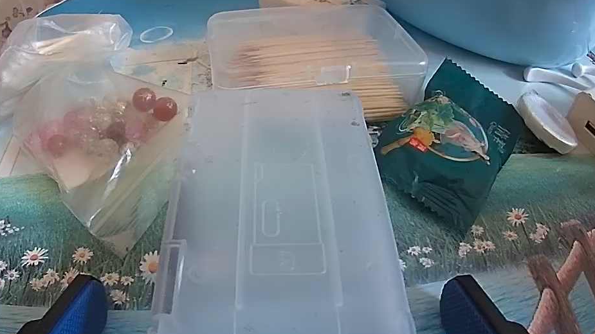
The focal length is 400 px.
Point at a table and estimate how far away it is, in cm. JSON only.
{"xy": [591, 250], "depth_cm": 12.0}
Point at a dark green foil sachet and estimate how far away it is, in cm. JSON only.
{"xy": [452, 148], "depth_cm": 14.3}
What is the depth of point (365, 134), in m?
0.119
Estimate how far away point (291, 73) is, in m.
0.148
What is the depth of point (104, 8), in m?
0.265
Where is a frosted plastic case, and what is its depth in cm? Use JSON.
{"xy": [280, 283], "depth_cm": 8.6}
